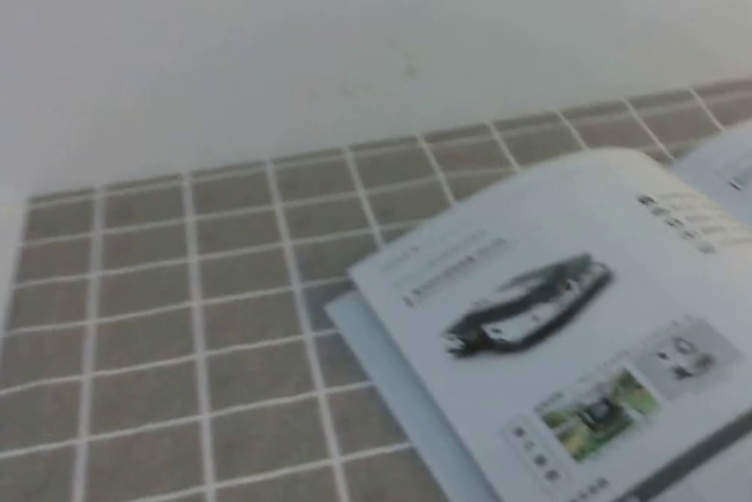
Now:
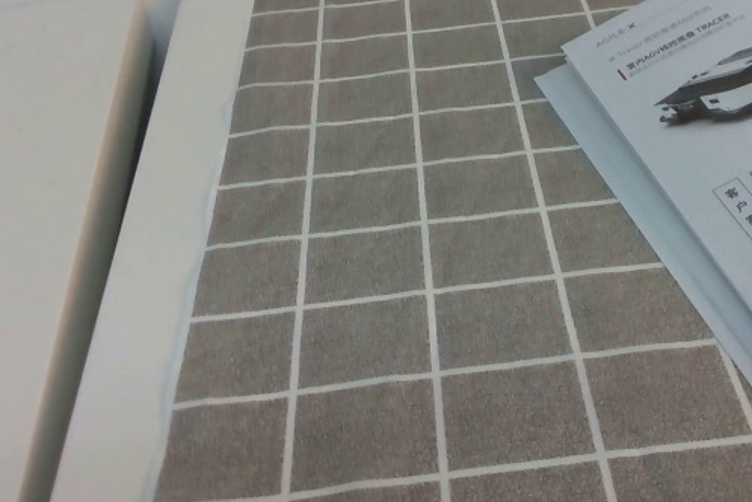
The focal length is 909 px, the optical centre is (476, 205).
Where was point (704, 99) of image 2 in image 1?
[487, 328]
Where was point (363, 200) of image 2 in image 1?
[142, 465]
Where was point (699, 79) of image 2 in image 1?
[482, 307]
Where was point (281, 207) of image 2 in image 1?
[51, 479]
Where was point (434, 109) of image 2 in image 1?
[220, 348]
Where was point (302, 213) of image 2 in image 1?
[75, 485]
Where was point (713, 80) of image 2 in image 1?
[494, 308]
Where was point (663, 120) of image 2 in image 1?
[451, 351]
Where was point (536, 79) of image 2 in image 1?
[327, 307]
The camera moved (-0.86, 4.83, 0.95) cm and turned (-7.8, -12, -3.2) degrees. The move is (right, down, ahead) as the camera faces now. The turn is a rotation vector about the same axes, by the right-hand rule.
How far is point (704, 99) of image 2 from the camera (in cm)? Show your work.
In image 1: (487, 328)
Lens distortion: small
With the camera's turn undone = (487, 328) rotated by (7.8, 12, 3.2) degrees = (676, 210)
Parallax in y = 210 - 99 = 111 px
Pixels from centre = 210 - 205 = 5 px
Depth = (focal length * move down - pixels from centre * move ahead) / parallax = (909 * 4.83 - 5 * 0.95) / 111 = (4390.47 - 4.75) / 111 = 4385.72 / 111 = 39.5 cm
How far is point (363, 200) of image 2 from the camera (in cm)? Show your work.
In image 1: (142, 465)
Lens distortion: small
With the camera's turn undone = (142, 465) rotated by (7.8, 12, 3.2) degrees = (342, 313)
Parallax in y = 313 - 200 = 113 px
Pixels from centre = 313 - 205 = 108 px
Depth = (focal length * move down - pixels from centre * move ahead) / parallax = (909 * 4.83 - 108 * 0.95) / 113 = (4390.47 - 102.6) / 113 = 4287.87 / 113 = 37.9 cm
